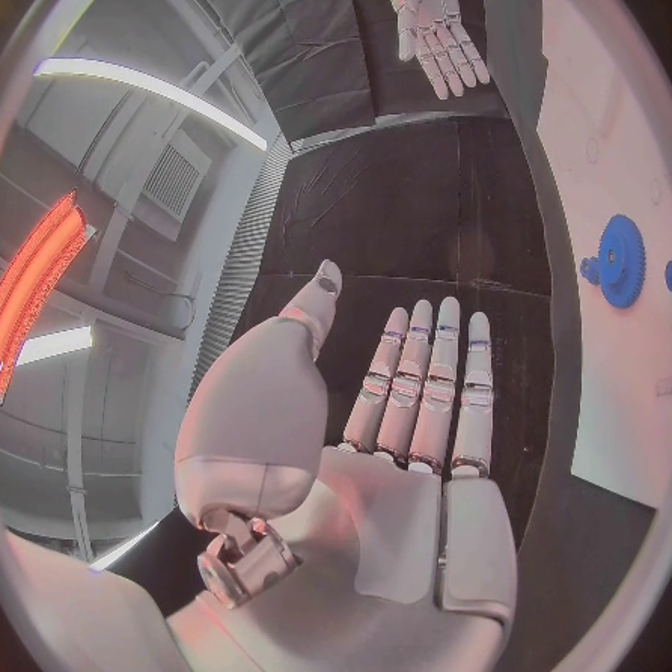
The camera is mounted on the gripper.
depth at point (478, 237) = 61 cm
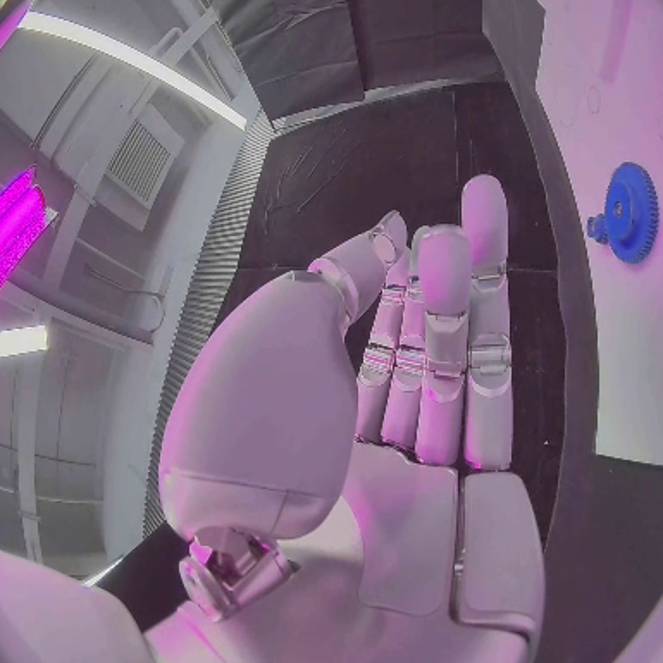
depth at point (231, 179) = 145 cm
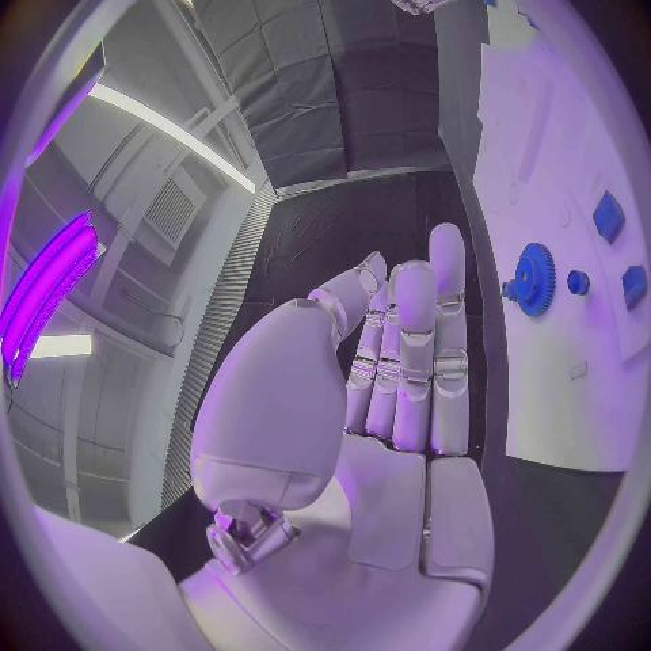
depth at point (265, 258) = 121 cm
